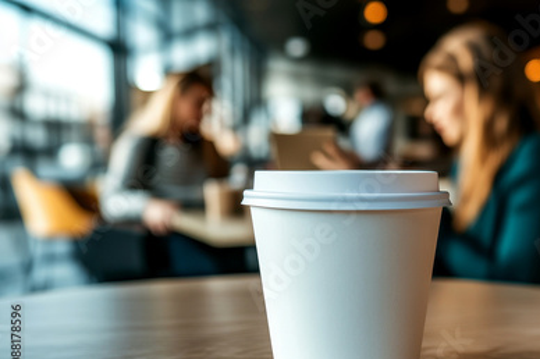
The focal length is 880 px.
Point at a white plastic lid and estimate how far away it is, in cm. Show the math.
Pixel: (345, 189)
Edges: (245, 192), (448, 195)
Apparent size = sqrt((448 - 245)^2 + (195 - 192)^2) = 203 px
Physical size: about 9.1 cm
Distance from the camera = focal length * physical size / apparent size = 880 * 9.1 / 203 = 39.4 cm
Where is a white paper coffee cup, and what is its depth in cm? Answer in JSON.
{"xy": [345, 285], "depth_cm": 39.7}
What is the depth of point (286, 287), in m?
0.402
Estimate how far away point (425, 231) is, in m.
0.403
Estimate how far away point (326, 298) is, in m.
0.398
